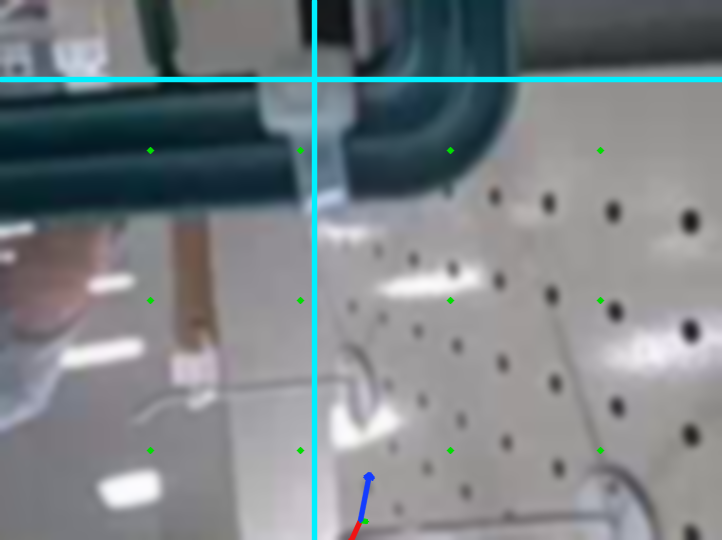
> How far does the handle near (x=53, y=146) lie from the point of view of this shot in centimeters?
9.7 centimetres
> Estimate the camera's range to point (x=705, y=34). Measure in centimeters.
28.9 centimetres
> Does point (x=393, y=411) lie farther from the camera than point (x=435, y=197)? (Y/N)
Y
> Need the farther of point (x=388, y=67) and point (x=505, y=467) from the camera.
Point (x=505, y=467)
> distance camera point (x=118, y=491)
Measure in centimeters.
346.2 centimetres
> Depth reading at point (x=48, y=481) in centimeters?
340.2 centimetres
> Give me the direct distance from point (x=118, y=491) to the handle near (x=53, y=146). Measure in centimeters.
355.0 centimetres
